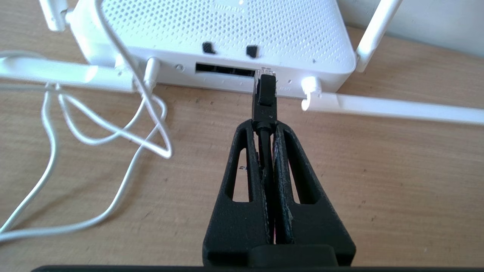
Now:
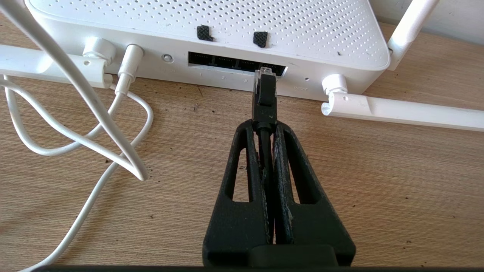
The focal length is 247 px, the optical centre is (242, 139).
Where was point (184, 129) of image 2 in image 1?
[194, 123]
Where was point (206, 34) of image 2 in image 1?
[210, 48]
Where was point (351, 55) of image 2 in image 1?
[324, 62]
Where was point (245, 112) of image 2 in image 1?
[241, 108]
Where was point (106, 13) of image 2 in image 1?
[132, 35]
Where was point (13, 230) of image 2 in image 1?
[75, 199]
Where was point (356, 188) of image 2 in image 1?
[330, 166]
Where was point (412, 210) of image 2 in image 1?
[373, 182]
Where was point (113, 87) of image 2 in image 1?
[140, 91]
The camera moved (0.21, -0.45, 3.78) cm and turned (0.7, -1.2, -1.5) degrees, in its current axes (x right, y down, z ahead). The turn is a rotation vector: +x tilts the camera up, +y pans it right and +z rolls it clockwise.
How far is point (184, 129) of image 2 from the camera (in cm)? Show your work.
In image 1: (194, 123)
Lens distortion: small
With the camera's turn undone = (194, 123) rotated by (-0.7, 1.2, 1.5) degrees = (200, 125)
Parallax in x = 200 - 184 = 16 px
Pixels from centre = 200 - 242 = -42 px
Depth = (focal length · move right - pixels from centre · move ahead) / parallax = (247 · 0.21 - (-42) · 3.78) / 16 = (51.87 - (-158.76)) / 16 = 210.63 / 16 = 13.2 cm
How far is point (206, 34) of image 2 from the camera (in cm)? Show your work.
In image 1: (210, 48)
Lens distortion: small
With the camera's turn undone = (210, 48) rotated by (-0.7, 1.2, 1.5) degrees = (218, 51)
Parallax in y = 51 - 34 = 17 px
Pixels from centre = 51 - 139 = -88 px
Depth = (focal length · move down - pixels from centre · move ahead) / parallax = (247 · (-0.45) - (-88) · 3.78) / 17 = (-111.15 - (-332.64)) / 17 = 221.49 / 17 = 13.0 cm
